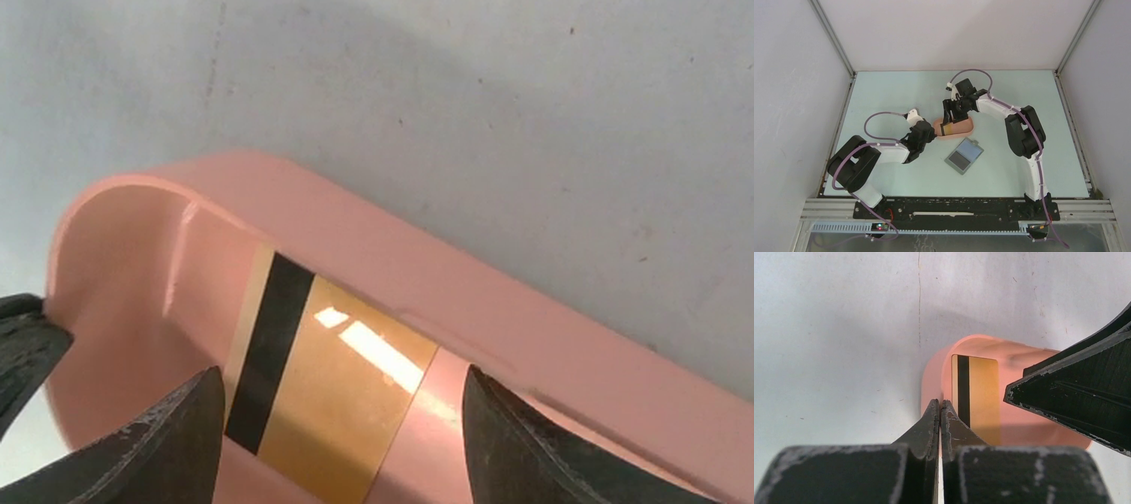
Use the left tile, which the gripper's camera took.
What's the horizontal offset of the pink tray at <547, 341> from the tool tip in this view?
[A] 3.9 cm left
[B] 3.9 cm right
B
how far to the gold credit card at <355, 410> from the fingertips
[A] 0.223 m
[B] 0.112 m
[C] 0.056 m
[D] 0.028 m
D
